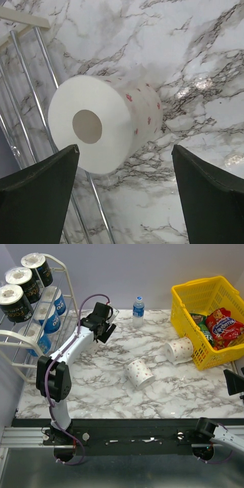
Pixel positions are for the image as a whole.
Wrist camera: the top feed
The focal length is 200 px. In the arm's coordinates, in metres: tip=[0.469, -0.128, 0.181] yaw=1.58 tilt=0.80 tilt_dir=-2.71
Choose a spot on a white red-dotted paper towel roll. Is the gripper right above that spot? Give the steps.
White red-dotted paper towel roll: pixel (103, 122)
Going straight down, the gripper lands at: (170, 120)
Gap right in the picture ≈ -0.042 m
Gap up in the picture ≈ 0.013 m
Picture right, in the arm's axes = (cos(yaw), sin(yaw)) = (cos(1.58), sin(1.58)) = (-0.009, 1.000)
Picture up, in the arm's axes = (-sin(yaw), cos(yaw)) = (-1.000, -0.009)
Move = gap right · picture right + gap up · picture up = -0.042 · (-0.009, 1.000) + 0.013 · (-1.000, -0.009) = (-0.013, -0.042) m
Target = tip + move = (0.469, -0.128) + (-0.013, -0.042) = (0.456, -0.170) m
Distance to move = √((-0.013)² + (-0.042)²) = 0.044 m
Lined up (within 0.02 m)? 0.044 ≥ 0.02, so no
